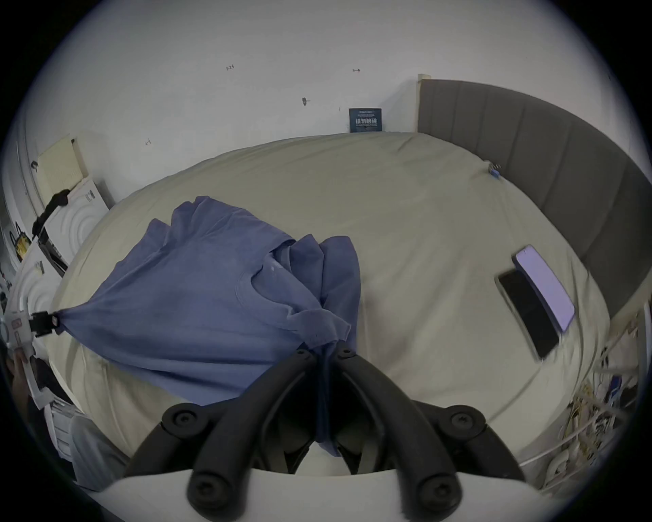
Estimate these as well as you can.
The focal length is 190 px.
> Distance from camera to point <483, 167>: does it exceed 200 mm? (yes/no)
Yes
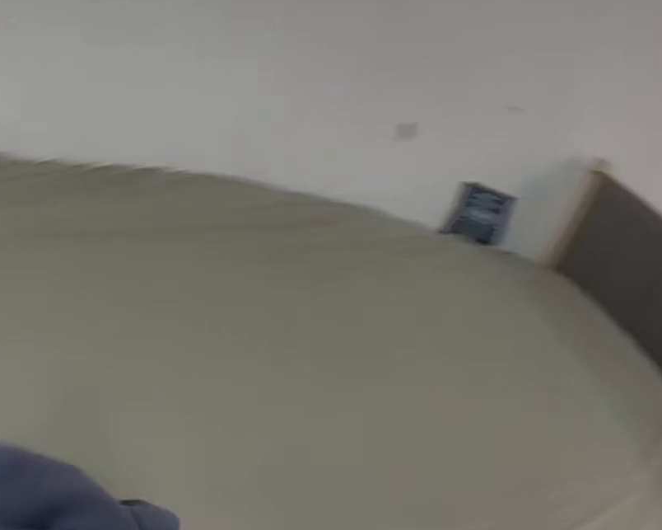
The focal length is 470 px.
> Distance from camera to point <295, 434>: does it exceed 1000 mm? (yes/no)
No
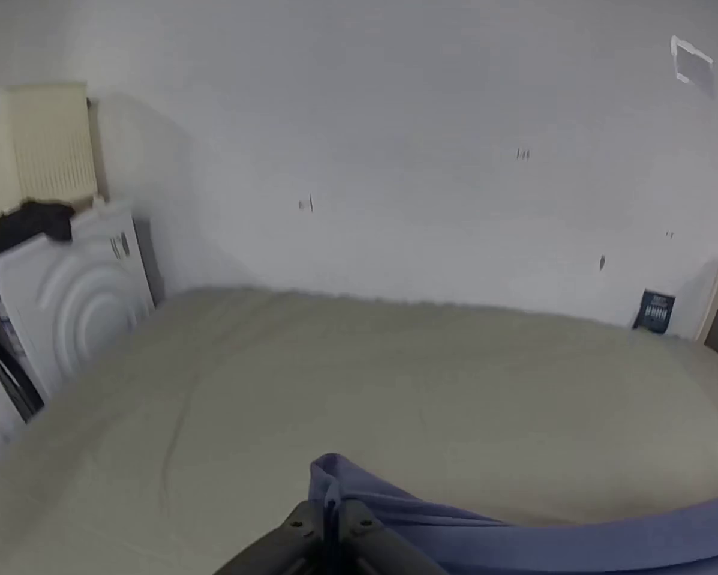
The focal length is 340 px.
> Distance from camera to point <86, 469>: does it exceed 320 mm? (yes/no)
Yes
